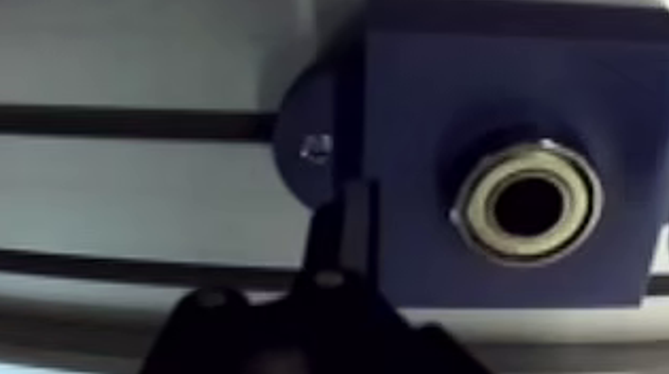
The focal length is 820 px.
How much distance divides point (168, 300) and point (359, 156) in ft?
0.300

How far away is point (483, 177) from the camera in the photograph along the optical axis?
0.579 feet

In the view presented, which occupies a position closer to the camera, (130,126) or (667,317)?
(130,126)

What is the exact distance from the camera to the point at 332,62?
0.632ft

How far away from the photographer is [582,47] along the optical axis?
0.545 feet

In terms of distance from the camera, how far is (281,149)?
0.659 feet

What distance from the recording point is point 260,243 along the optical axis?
0.229 metres

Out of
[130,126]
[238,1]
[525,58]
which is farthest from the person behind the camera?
[130,126]

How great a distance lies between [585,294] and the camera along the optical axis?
0.653 ft

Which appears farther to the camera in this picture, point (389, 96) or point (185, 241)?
point (185, 241)

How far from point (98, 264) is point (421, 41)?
5.11 inches

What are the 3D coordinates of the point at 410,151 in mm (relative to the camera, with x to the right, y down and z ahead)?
(17, -8, 181)

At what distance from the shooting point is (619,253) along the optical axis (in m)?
0.193

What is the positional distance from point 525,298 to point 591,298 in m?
0.019

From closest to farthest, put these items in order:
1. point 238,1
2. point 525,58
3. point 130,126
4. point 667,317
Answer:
point 525,58 → point 238,1 → point 130,126 → point 667,317

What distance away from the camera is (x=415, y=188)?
185 mm

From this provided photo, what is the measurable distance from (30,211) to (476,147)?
0.132m

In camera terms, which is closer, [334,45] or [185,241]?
[334,45]

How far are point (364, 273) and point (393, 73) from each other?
0.171 ft

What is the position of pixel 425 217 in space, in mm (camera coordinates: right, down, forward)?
(21, 7, 189)

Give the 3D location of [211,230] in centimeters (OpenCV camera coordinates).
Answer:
(-3.5, 1.2, 22.8)

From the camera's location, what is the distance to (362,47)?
194mm

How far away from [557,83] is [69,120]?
130mm
